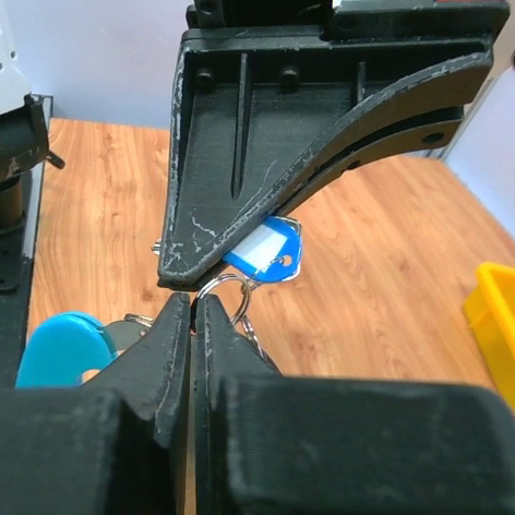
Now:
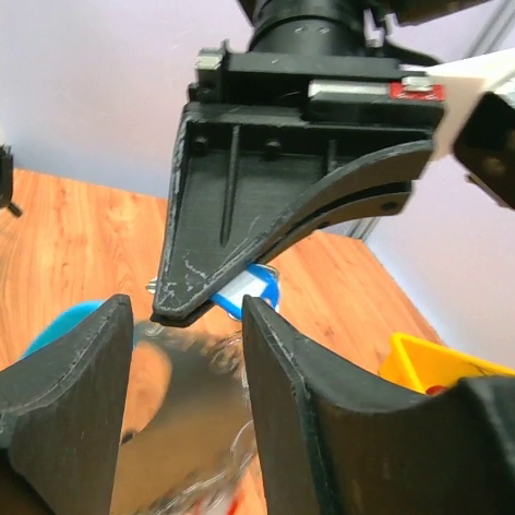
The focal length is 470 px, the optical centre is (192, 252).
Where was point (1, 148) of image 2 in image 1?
[29, 97]
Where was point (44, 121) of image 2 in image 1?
[82, 64]
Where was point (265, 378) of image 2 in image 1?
on the gripper
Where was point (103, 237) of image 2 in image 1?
[152, 182]
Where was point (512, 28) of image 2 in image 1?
out of view
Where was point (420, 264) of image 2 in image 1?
[512, 181]
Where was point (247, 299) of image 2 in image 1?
moved
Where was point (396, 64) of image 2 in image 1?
out of view
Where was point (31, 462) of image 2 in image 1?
on the gripper
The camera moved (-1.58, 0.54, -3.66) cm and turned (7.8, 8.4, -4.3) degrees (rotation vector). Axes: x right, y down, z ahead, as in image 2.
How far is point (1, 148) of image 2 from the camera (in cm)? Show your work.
In image 1: (29, 97)
Lens distortion: small
Corrected for the turn = (29, 97) rotated by (-7.8, -8.4, 4.3) degrees = (-35, 144)
Shift in x = -35 - 1 = -36 px
Pixels from centre = -35 - 192 = -227 px
Depth = (focal length * move right - pixels from centre * move ahead) / shift = (470 * (-1.58) - (-227) * (-3.66)) / (-36) = (-742.6 - 830.82) / (-36) = -1573.42 / (-36) = 43.7 cm
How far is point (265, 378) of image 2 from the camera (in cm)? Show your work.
In image 1: it moves with the camera, so can't triangulate
Depth ~ 11.4 cm
